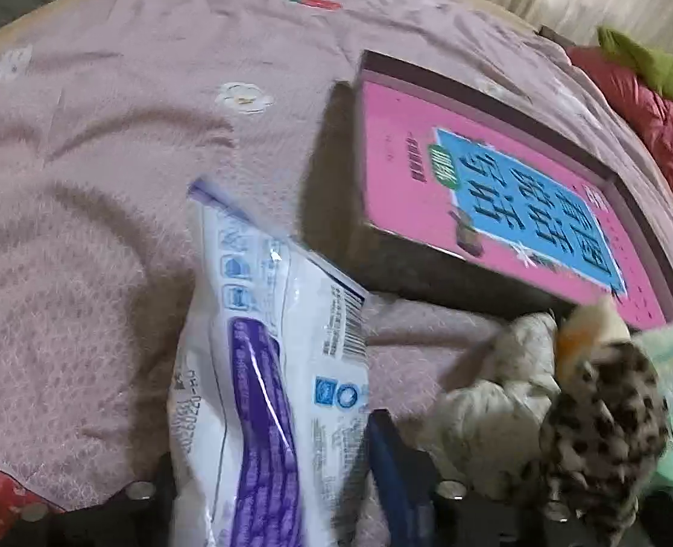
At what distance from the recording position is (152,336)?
0.117m

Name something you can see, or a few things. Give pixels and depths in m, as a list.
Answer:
- mauve bed cover [30, 263]: 0.111 m

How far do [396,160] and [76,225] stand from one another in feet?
0.581

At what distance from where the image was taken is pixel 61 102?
0.545 ft

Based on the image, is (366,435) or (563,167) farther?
(563,167)

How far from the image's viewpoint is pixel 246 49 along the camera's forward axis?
26.1cm

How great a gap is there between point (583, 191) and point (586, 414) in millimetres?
318

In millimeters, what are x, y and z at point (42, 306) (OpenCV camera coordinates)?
(-109, 9, 106)

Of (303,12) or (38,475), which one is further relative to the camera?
(303,12)

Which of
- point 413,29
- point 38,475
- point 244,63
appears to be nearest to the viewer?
point 38,475

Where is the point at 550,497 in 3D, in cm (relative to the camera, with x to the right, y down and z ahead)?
(6.4, 6.0, 7.9)

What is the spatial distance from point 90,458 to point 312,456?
0.249ft

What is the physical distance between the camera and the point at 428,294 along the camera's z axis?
0.151 m

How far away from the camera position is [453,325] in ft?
0.485

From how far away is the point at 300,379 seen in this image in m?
0.094

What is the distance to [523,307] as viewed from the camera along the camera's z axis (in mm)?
149

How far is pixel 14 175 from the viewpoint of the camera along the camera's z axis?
12.9cm
